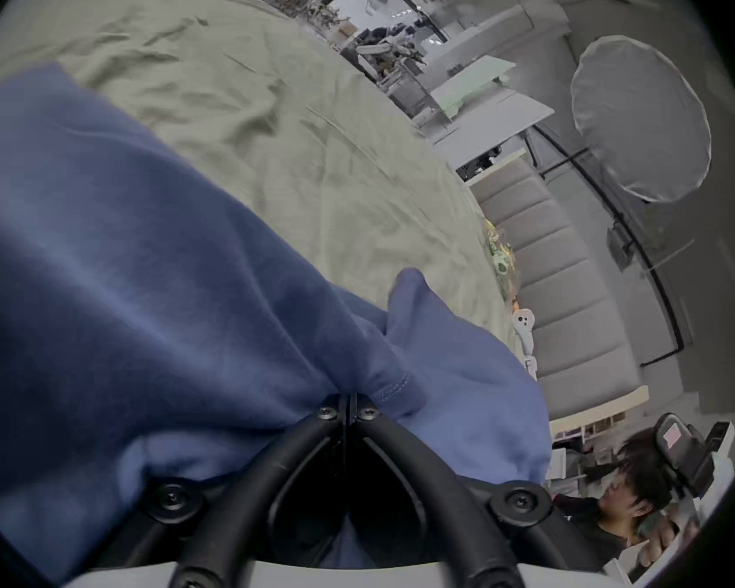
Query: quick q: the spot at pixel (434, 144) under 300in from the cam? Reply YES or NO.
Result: YES
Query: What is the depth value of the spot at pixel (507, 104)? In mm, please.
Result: Around 2249mm
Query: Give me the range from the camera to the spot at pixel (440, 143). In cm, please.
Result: Around 301.8cm
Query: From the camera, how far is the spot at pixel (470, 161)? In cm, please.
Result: Around 241.1cm
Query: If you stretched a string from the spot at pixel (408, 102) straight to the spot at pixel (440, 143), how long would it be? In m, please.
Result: Around 2.240m
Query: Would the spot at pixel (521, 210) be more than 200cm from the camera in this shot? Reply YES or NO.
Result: NO
